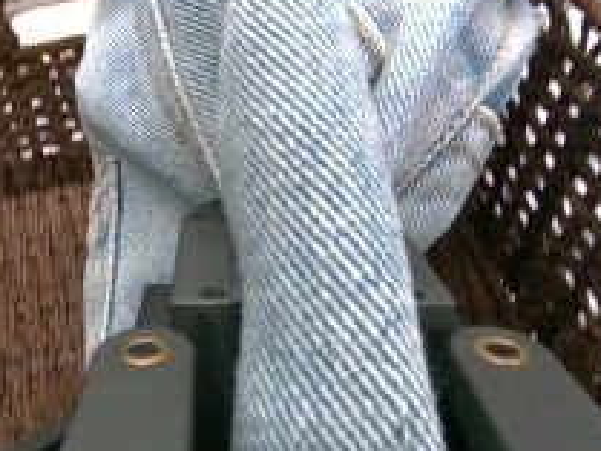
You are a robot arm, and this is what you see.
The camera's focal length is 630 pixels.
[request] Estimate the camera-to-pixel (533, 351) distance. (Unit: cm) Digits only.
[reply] 7.8
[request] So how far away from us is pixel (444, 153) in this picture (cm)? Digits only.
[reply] 13.0
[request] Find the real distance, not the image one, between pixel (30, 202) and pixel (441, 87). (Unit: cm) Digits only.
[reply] 20.3
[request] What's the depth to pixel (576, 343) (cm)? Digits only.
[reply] 20.4
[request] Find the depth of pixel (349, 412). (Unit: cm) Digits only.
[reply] 6.8
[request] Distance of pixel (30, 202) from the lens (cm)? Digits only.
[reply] 26.3
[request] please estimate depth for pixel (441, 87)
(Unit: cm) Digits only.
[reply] 12.2
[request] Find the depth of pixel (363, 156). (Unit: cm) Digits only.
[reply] 7.6
